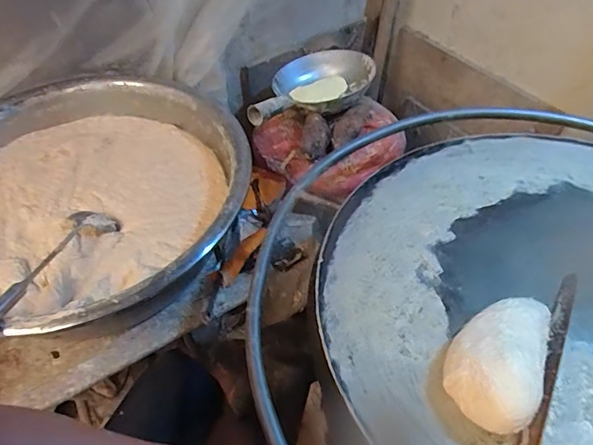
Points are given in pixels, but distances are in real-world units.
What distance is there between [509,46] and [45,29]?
103.8 centimetres

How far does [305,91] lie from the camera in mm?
1130

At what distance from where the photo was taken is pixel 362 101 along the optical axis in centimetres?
102.9

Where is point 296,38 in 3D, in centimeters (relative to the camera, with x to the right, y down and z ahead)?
(-0.1, -47.8, 124.7)

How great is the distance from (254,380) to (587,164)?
597mm

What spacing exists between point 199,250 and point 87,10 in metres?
0.589

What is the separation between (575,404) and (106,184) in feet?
2.610

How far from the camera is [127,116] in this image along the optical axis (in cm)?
102.6

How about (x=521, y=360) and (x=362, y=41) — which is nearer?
(x=521, y=360)

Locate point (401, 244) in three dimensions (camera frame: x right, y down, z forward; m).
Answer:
(0.141, 0.030, 0.651)

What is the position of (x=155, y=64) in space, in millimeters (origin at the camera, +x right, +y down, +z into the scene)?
(-318, -353, 1056)

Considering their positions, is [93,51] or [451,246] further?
[93,51]

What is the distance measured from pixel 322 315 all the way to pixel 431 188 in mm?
273

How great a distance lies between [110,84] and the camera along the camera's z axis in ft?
3.309

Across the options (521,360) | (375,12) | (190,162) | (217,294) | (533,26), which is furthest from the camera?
(375,12)

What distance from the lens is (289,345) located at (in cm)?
146.4

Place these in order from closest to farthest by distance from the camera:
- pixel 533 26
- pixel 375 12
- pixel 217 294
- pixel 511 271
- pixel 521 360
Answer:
pixel 521 360 < pixel 511 271 < pixel 217 294 < pixel 533 26 < pixel 375 12

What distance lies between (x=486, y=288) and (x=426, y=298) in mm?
74

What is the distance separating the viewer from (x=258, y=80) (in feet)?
4.085

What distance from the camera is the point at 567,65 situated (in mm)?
1075

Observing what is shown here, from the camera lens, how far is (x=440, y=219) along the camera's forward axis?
0.680 meters

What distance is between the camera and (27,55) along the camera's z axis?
0.953 m
